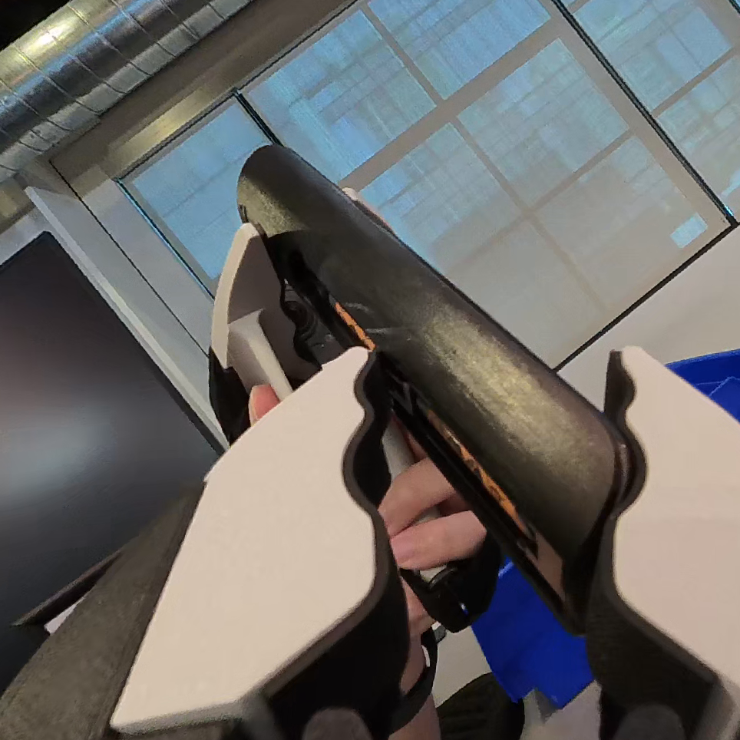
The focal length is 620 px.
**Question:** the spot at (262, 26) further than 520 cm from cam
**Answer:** no

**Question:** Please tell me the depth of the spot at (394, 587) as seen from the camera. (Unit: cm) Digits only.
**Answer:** 7.8

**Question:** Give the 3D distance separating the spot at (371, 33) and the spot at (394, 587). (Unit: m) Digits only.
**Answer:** 3.527

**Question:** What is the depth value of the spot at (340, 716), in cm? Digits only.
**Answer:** 6.2

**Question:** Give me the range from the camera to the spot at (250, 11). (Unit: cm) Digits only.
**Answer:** 319.0

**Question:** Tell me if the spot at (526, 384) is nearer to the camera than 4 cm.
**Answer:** no

